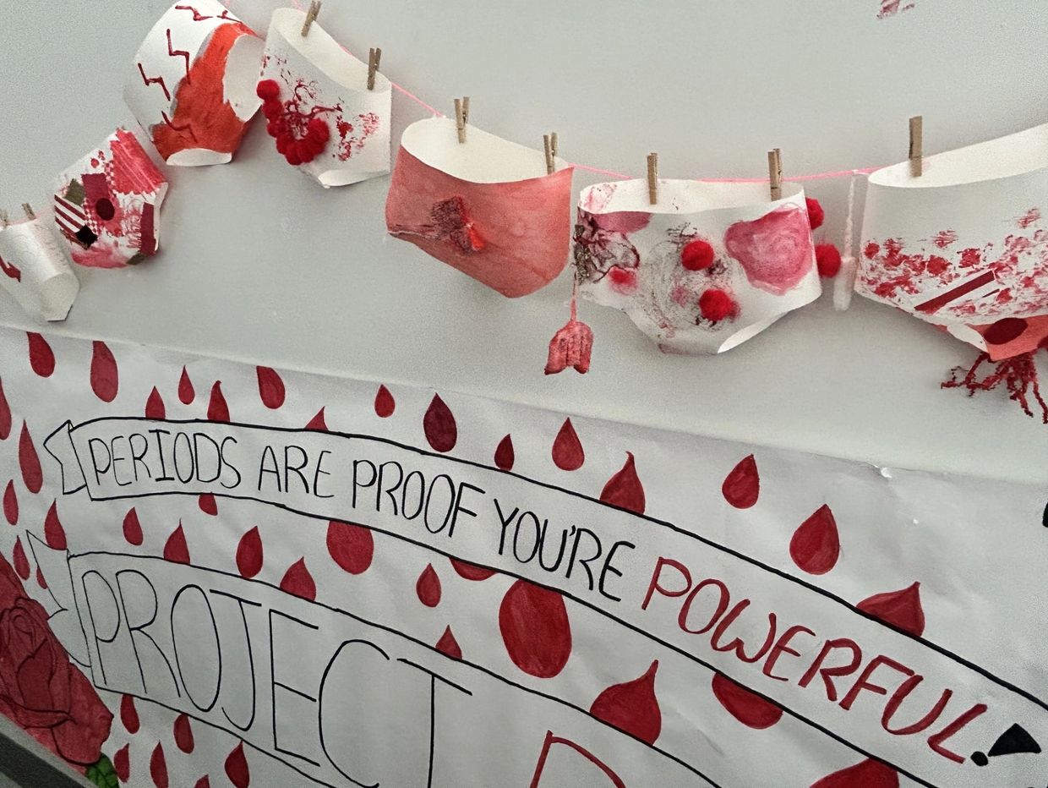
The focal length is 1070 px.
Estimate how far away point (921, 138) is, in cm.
75.0
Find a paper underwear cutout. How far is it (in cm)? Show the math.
Position in the image: (695, 259)
Edges: (575, 248), (817, 272)
Size in the image = √((817 − 575)² + (272 − 248)²) = 243 px
Real size ≈ 18.5 cm
Depth = focal length × real size / size in the image = 1070 × 18.5 / 243 = 81.5 cm
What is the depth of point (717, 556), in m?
0.909
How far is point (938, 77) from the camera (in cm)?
75.8
